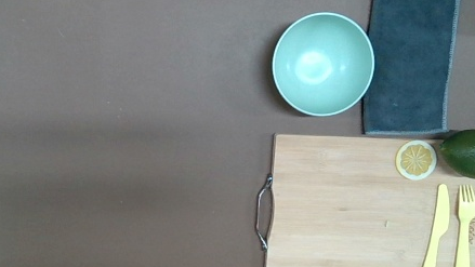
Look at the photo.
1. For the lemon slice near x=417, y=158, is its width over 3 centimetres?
yep
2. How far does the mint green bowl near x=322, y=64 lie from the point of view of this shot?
around 0.58 metres
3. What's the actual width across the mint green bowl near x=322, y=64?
around 0.13 metres
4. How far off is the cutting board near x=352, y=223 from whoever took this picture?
around 0.61 metres
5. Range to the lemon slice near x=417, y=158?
around 0.60 metres
